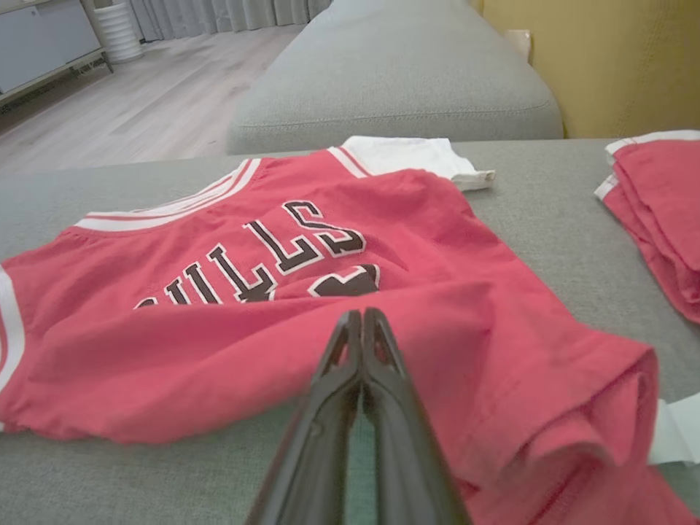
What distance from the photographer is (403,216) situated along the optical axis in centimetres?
24.4

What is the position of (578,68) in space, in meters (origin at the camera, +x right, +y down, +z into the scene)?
(0.351, -0.297, 0.555)

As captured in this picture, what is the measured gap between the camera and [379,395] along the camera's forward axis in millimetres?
72

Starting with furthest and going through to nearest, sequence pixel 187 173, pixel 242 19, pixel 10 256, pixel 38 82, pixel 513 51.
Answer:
pixel 242 19 → pixel 38 82 → pixel 513 51 → pixel 187 173 → pixel 10 256

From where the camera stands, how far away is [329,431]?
66 millimetres

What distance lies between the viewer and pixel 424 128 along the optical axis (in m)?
0.559

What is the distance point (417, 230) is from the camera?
23.8cm

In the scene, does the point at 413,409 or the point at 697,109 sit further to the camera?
the point at 697,109

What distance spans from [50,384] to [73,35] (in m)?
3.093

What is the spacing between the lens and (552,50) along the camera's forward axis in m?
0.660

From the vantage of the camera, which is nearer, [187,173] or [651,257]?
[651,257]

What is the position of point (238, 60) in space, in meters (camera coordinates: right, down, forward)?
(-0.740, -1.347, 2.498)

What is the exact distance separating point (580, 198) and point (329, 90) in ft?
1.507

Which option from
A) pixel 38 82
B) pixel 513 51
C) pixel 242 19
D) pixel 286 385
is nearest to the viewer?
pixel 286 385

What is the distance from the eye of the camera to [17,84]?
6.456ft

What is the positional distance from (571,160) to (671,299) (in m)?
0.181

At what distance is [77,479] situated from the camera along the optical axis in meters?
0.156

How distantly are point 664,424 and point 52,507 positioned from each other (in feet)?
0.881

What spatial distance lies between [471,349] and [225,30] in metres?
4.113

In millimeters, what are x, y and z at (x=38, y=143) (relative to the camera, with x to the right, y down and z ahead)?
(-1459, -559, 1705)

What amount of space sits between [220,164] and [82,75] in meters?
3.267

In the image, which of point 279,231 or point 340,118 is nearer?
point 279,231

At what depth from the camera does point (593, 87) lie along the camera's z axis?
520mm
